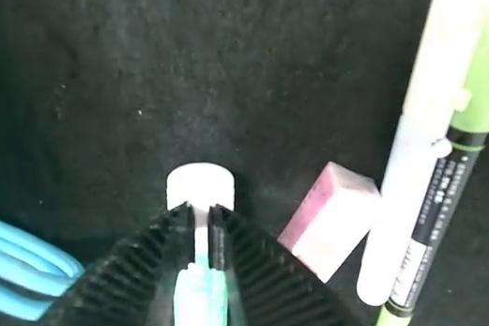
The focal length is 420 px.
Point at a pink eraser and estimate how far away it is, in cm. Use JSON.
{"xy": [332, 219], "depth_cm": 12.6}
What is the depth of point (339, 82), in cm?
11.8
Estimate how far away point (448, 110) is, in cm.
11.2
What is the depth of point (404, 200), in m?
0.129
